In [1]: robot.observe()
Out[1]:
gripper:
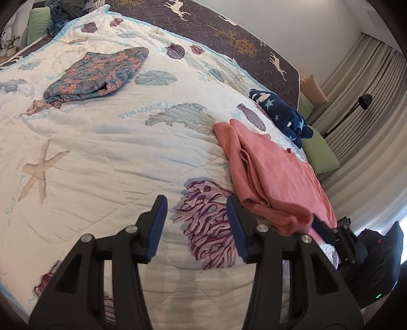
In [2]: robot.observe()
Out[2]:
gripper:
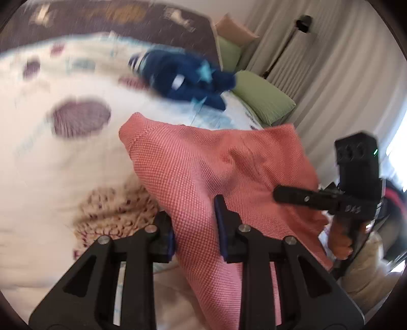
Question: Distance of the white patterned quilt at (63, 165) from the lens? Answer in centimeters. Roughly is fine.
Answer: 12 centimetres

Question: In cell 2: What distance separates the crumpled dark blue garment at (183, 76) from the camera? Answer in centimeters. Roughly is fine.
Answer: 28 centimetres

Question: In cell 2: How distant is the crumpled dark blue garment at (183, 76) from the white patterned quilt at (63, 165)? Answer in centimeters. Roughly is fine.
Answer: 26 centimetres

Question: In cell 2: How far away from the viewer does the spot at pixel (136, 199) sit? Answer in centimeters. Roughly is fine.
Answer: 13 centimetres

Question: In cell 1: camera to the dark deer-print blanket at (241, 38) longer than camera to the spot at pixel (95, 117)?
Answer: yes

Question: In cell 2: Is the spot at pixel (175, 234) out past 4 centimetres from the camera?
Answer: yes

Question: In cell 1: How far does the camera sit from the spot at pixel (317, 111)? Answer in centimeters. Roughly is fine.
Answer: 131 centimetres

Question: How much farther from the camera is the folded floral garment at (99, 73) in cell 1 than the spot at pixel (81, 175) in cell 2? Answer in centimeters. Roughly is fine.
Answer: 18 centimetres

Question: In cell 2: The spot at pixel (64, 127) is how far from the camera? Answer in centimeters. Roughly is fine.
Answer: 15 centimetres

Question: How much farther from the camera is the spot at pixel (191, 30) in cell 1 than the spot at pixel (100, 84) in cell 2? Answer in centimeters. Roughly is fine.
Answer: 51 centimetres

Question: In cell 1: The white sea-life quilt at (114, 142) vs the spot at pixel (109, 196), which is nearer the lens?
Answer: the spot at pixel (109, 196)

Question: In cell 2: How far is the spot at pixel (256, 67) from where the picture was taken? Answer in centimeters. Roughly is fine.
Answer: 118 centimetres

